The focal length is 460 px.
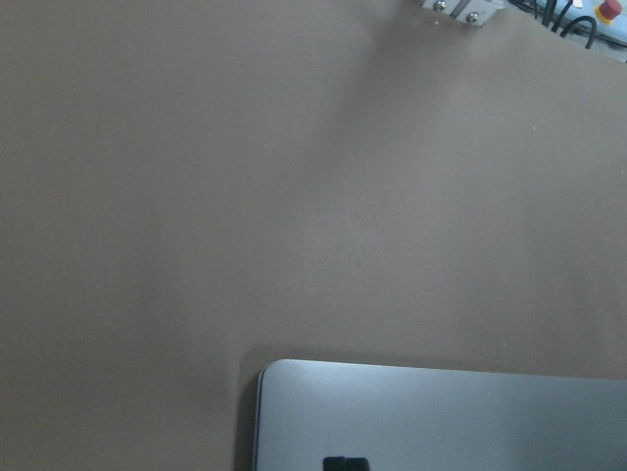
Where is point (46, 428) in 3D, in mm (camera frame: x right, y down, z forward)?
(-105, 74, 178)

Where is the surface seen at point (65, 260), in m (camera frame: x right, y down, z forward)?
(-0.111, 0.010, 0.202)

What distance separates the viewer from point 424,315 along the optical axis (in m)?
0.263

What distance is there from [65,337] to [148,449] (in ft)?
0.192

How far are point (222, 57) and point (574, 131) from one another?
300 millimetres

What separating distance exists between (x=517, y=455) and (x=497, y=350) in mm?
57

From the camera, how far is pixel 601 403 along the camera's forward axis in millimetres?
277

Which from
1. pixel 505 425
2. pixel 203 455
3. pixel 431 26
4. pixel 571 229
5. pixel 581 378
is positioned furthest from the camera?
pixel 431 26

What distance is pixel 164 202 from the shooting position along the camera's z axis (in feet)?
0.752

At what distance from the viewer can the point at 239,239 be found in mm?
237

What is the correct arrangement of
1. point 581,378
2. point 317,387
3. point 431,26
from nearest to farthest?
point 317,387, point 581,378, point 431,26

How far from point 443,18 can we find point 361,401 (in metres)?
0.312

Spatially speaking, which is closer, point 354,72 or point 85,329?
point 85,329

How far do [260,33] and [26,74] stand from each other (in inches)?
5.42

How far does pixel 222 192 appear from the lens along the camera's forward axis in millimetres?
243

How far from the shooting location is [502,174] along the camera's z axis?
333 millimetres

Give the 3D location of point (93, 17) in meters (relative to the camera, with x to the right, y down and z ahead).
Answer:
(-0.123, -0.123, 0.253)

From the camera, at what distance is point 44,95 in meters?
0.226

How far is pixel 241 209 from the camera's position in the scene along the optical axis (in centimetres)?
24.4

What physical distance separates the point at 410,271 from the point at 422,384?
66 mm

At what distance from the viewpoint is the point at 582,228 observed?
0.346 m

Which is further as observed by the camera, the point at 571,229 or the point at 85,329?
the point at 571,229

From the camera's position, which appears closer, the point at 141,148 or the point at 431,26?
the point at 141,148
